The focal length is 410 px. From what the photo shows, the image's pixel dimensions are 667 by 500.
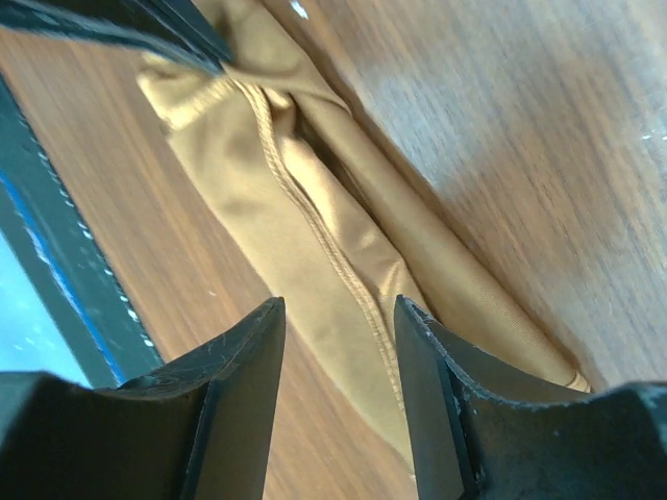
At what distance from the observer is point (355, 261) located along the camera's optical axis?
0.594 feet

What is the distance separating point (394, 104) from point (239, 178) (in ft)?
0.26

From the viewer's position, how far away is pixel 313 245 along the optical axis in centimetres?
18.7

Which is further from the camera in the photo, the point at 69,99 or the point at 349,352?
the point at 69,99

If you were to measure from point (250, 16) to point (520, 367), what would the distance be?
0.623 ft

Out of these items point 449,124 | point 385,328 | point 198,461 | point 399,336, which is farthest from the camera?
point 385,328

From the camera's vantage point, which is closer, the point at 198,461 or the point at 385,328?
the point at 198,461

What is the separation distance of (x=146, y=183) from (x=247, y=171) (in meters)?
0.10

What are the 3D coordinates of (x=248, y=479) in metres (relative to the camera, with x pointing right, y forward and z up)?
(-0.022, 0.094, -0.051)

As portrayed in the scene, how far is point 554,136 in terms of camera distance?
0.14 metres

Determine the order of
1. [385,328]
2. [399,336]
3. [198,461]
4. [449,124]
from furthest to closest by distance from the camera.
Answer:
[385,328]
[449,124]
[399,336]
[198,461]

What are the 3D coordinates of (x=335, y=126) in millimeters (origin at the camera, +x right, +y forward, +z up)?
(-3, 173, 55)

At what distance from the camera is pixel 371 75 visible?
168mm

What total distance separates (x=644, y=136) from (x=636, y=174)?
0.040 ft

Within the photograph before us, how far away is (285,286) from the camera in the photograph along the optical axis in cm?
20.1

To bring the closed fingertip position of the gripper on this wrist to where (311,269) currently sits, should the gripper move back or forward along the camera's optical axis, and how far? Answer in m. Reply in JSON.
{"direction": "forward", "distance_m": 0.042}

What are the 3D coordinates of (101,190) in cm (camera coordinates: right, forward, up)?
(-16.4, 27.7, 4.5)

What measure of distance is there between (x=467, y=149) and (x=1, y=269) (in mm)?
425

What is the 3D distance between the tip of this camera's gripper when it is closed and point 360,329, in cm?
4.3

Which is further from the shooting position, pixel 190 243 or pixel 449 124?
pixel 190 243

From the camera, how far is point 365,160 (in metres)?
0.18

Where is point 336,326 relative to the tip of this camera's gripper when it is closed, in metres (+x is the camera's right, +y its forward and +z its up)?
(-0.001, 0.044, -0.015)

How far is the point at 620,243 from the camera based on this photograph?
146 millimetres

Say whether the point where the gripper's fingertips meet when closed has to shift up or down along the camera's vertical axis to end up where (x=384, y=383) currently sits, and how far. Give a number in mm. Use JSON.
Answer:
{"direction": "down", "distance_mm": 40}

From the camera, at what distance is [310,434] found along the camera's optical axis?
0.26 metres

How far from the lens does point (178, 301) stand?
0.908ft

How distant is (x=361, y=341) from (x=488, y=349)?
0.185 feet
